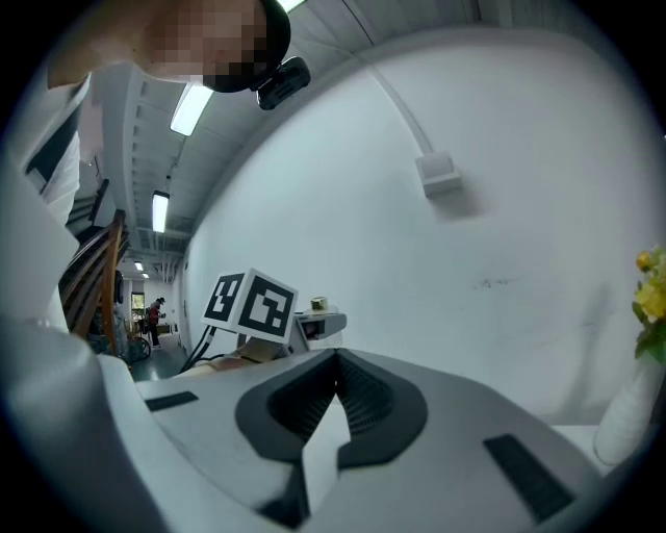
### The spot at (463, 249) is less than 0.56 m from camera, true?
Yes.

### I want to know how far the spot at (313, 144) is from the spot at (299, 211). A rough figure will do.
Roughly 0.33 m.

### How far does the camera sit from the spot at (365, 198)? A rough figure will do.
Roughly 0.42 m.

### Tell me the distance from the camera to the spot at (357, 199). A rough figure will do.
Roughly 0.44 m.

### Give the range difference of the spot at (213, 249) relative to the spot at (313, 144). A rough figure will do.
Roughly 0.63 m.

### Of the spot at (299, 211) and the spot at (205, 195), which has the smaller depth?
The spot at (299, 211).

### Report the point-to-point distance between the spot at (205, 195) and the spot at (213, 249). A rough figure will do.
Roughly 1.33 m.

